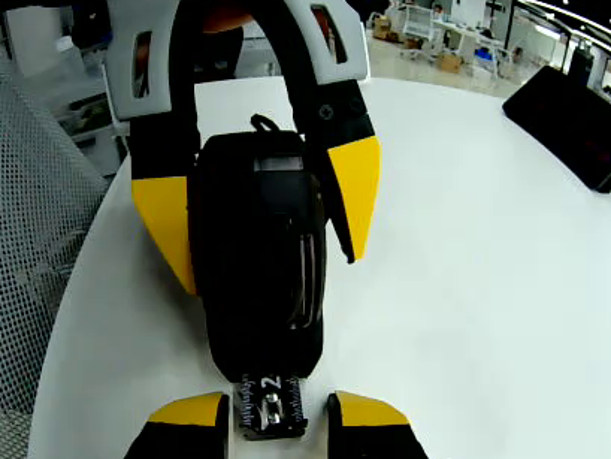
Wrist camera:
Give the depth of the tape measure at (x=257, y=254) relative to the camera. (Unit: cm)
9.9 cm.
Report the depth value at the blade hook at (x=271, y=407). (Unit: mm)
109 mm.
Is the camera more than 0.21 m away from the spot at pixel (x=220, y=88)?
Yep.
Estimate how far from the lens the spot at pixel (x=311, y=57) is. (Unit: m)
0.099 m.
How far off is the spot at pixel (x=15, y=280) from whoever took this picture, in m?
0.138 m.
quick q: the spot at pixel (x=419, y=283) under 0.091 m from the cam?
Nope.
